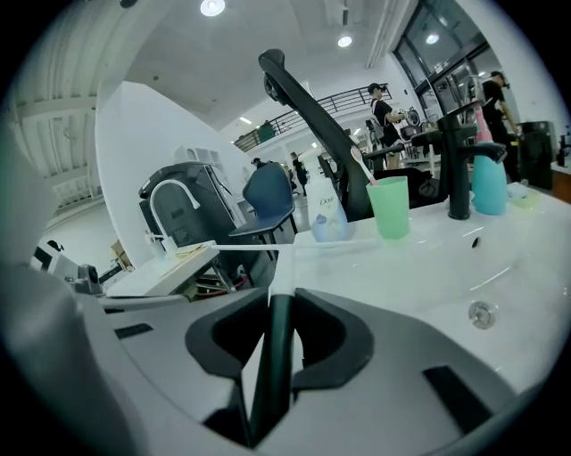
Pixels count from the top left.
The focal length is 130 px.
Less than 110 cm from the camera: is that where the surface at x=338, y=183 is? yep
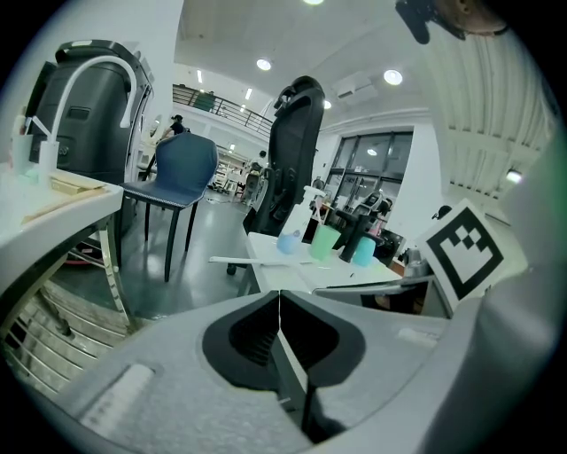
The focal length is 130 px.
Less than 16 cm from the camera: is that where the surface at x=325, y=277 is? nope
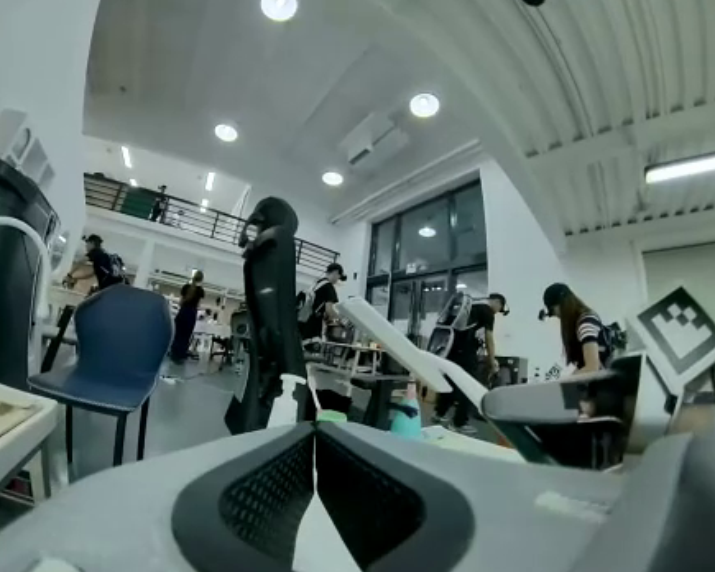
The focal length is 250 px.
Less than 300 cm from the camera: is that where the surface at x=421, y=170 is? nope
